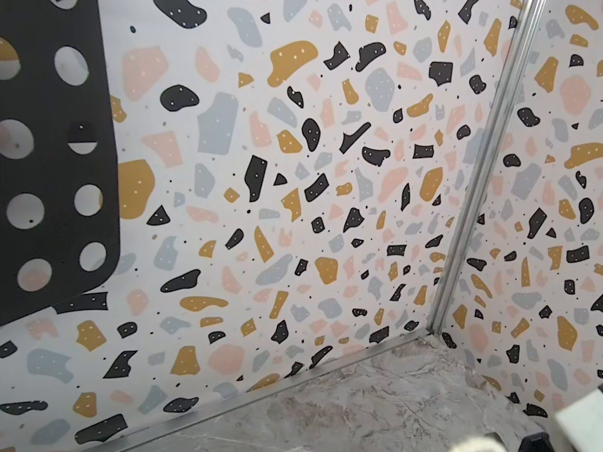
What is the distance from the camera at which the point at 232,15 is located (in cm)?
52.7

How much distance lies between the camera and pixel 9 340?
0.544 m

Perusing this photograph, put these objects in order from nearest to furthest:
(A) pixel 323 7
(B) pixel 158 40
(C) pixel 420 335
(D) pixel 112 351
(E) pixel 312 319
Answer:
(B) pixel 158 40
(A) pixel 323 7
(D) pixel 112 351
(E) pixel 312 319
(C) pixel 420 335

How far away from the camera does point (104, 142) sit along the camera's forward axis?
0.373 m

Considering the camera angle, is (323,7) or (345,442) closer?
(323,7)

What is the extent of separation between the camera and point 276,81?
577mm

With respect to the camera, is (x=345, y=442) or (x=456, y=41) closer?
(x=345, y=442)

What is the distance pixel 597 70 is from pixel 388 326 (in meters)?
0.611

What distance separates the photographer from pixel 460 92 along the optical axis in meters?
0.738

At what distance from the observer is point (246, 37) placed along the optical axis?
1.778 ft

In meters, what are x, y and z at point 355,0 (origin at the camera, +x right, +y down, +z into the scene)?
(0.078, -0.276, 0.585)

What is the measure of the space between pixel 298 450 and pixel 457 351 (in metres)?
0.495

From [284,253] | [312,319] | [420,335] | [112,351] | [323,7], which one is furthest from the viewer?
[420,335]

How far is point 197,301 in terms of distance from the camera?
2.108 feet

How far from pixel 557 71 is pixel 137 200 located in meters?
0.699

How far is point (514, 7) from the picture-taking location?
2.364 feet

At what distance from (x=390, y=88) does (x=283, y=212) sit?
246 mm

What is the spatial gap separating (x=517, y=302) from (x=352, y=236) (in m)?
0.381

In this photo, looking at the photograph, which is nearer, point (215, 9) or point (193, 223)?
point (215, 9)

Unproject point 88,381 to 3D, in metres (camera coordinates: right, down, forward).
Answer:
(-0.260, 0.190, 0.608)

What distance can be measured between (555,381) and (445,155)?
0.478 meters

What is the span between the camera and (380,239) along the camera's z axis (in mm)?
781

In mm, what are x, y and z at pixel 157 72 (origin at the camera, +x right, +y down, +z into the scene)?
(-140, -148, 513)
